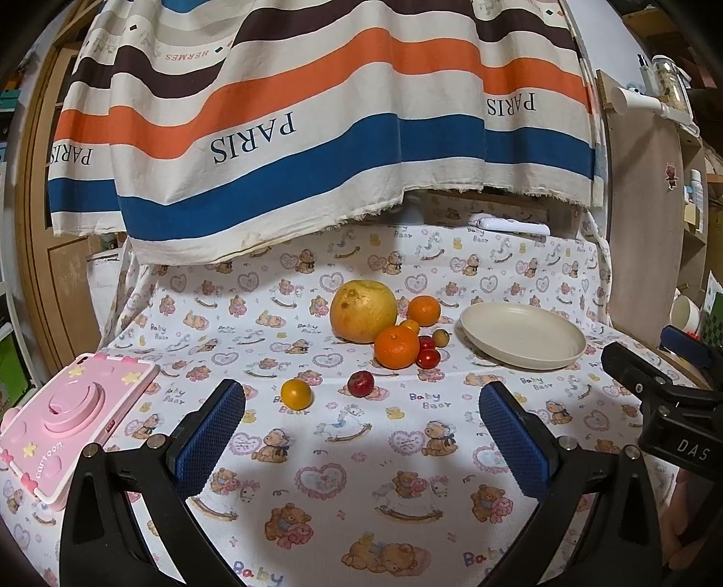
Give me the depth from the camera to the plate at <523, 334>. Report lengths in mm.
approximately 364 millimeters
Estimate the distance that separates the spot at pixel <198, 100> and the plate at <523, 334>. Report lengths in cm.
approximately 59.0 centimeters
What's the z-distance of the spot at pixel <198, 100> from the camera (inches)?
approximately 10.4 inches
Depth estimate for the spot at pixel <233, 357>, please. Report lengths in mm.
approximately 320 millimeters
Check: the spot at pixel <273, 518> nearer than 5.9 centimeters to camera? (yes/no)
no
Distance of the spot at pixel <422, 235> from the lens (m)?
approximately 0.413 meters
